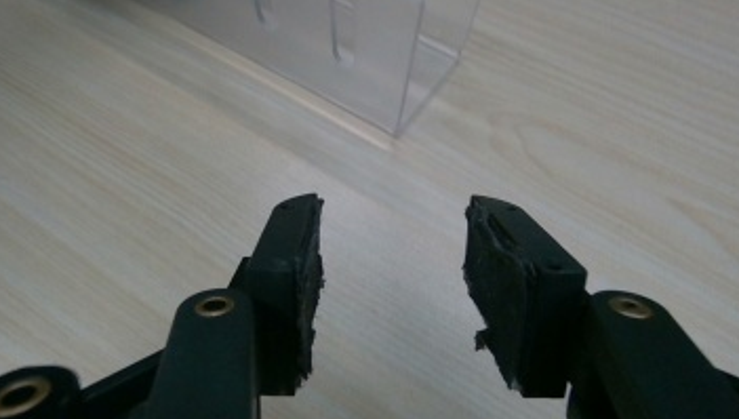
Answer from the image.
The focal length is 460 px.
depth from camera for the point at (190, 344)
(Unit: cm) 6.0 centimeters.
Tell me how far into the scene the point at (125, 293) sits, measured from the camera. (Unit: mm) 156 millimeters.
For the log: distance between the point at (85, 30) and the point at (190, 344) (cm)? 22.3 centimeters.
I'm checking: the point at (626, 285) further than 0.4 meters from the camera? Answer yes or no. No.
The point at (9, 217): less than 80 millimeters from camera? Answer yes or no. No.
